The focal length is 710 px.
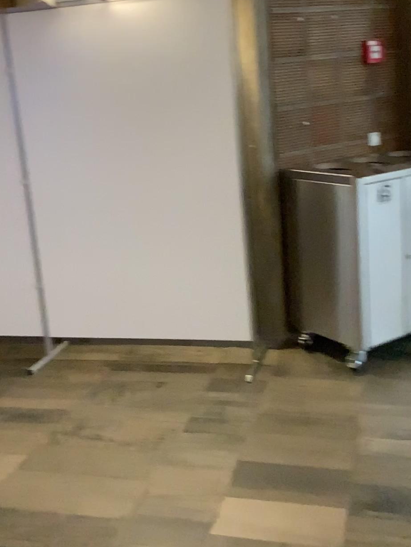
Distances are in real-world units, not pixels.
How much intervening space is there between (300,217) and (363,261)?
0.53 metres

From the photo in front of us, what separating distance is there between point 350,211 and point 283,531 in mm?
1529

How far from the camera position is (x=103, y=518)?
2614 millimetres

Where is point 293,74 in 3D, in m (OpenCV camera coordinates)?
(0.48, -1.08, 3.77)

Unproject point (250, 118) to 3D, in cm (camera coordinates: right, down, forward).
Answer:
(23, -82, 366)

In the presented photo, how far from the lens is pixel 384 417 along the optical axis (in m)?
3.16

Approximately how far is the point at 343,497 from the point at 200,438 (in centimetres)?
72

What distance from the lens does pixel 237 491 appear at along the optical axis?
2714 mm

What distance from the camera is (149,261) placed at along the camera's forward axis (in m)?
3.82

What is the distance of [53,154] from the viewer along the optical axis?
12.4ft

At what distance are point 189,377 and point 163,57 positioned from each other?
1.64 metres

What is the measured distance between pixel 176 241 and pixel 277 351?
0.84 m

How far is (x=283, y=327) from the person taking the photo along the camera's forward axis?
4.08 m

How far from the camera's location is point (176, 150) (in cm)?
360

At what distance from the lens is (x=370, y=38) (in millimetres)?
4043

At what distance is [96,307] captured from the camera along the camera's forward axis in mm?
4000

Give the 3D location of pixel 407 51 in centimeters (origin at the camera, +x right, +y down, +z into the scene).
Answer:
(122, -134, 418)

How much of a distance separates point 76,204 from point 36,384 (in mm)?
975
